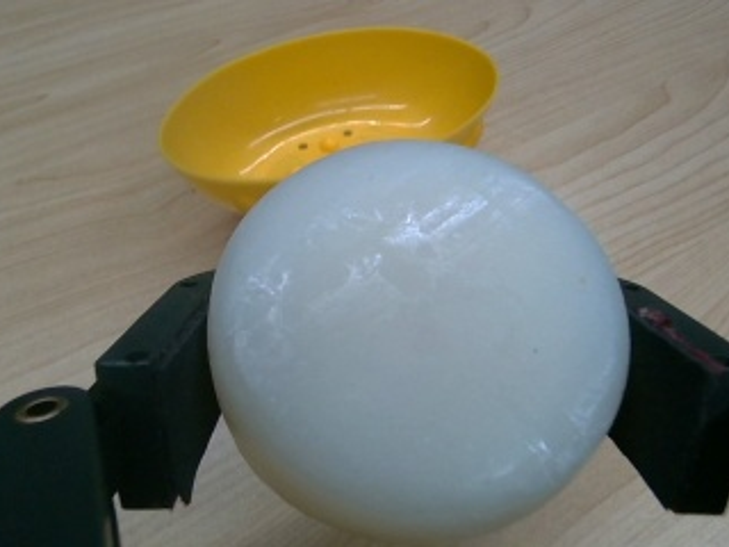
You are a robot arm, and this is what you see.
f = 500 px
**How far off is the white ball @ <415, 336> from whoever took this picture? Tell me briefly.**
Its depth is about 2.7 in.

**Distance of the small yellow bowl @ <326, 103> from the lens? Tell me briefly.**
The depth is 8.2 in.

